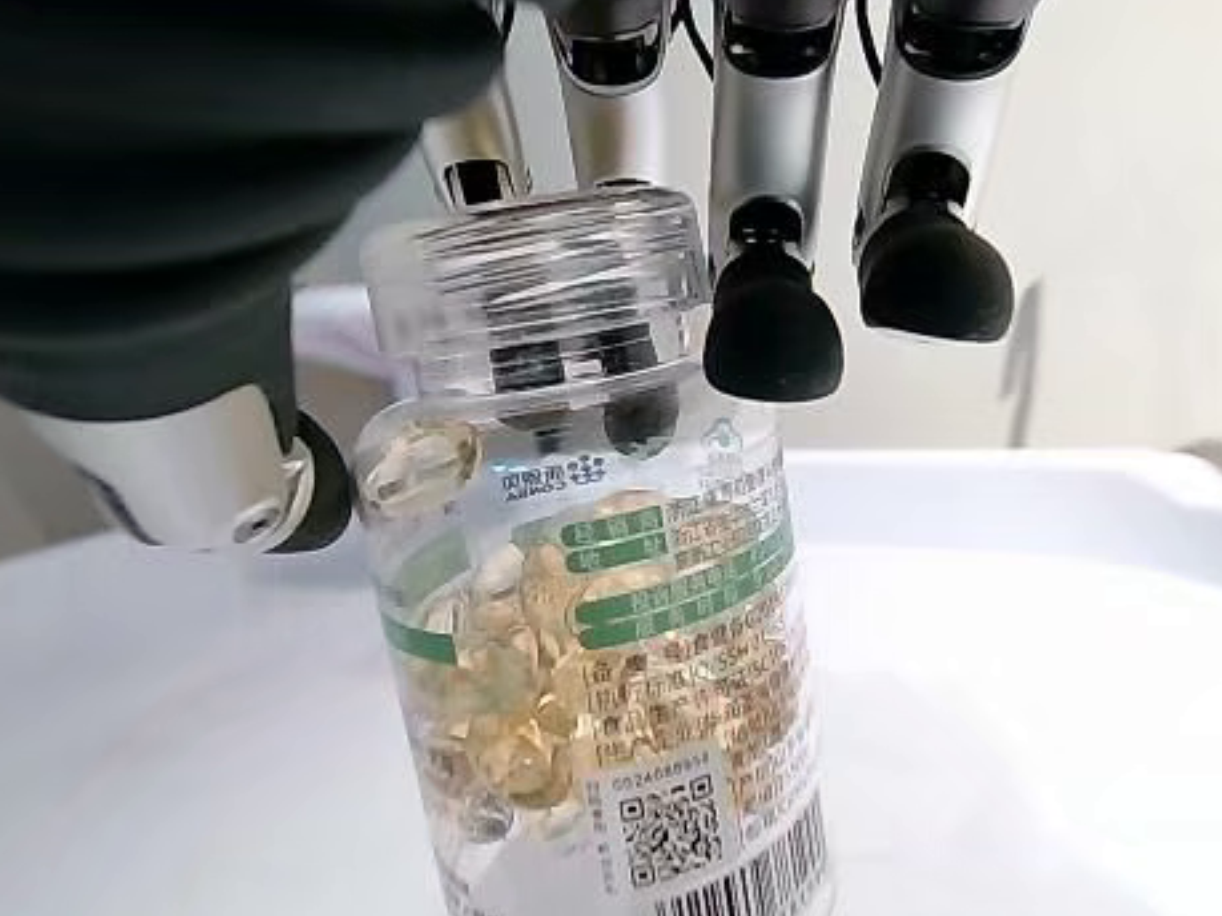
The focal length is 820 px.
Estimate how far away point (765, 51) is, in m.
0.09
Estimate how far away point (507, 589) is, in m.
0.09
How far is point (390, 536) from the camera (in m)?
0.09
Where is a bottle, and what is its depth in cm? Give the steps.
Location: (603, 648)
Opposite edges: (393, 659), (793, 584)
Span in pixels = √((793 − 393)² + (659 − 584)²) = 407 px
Physical span ≈ 4.5 cm
Depth = focal length × physical span ÷ span in pixels = 820 × 4.5 ÷ 407 = 9.1 cm
